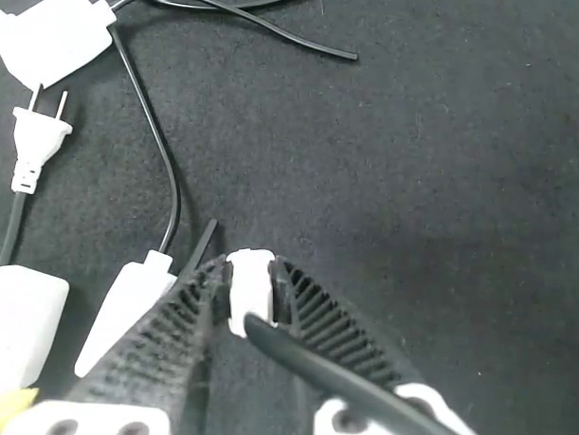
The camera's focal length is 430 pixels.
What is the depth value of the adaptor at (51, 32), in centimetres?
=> 20.6 cm from the camera.
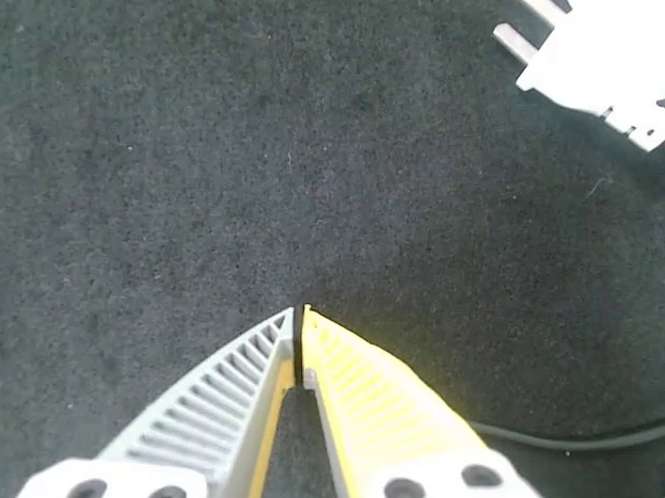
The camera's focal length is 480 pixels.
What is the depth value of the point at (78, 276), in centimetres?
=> 13.5 cm from the camera.
